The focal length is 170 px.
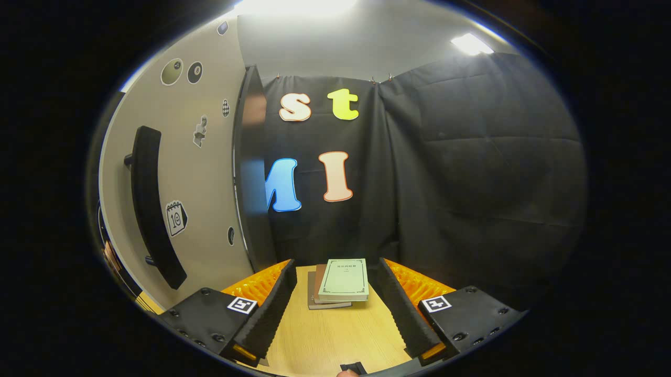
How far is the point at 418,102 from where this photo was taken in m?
0.632

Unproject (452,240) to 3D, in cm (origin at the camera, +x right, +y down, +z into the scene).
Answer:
(49.0, 23.1, 55.2)

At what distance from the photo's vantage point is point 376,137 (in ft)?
2.803

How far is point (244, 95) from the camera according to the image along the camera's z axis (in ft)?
1.032

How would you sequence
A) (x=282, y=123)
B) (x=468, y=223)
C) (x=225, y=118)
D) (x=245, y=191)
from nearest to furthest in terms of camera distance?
(x=225, y=118), (x=245, y=191), (x=468, y=223), (x=282, y=123)

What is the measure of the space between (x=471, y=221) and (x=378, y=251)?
519mm

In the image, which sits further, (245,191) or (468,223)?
(468,223)

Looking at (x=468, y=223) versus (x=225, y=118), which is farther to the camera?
(x=468, y=223)

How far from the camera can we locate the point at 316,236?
82.0 centimetres

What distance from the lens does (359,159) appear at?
868 mm

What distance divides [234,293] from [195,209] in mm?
167

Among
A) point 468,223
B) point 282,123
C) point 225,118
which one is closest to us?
point 225,118

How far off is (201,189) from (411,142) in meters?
0.816

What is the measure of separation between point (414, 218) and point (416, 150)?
1.192 ft

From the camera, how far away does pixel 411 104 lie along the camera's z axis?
2.188 ft

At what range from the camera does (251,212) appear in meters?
0.401

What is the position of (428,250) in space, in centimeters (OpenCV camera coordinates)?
(42.1, 30.5, 63.6)

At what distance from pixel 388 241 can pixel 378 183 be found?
35.3cm

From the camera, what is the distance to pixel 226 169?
0.951ft

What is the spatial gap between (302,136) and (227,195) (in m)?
0.635

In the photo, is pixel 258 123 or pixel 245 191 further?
pixel 258 123

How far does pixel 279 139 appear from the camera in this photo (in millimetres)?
793

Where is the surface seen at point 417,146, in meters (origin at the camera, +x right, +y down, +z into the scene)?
(0.375, -0.239, 0.687)
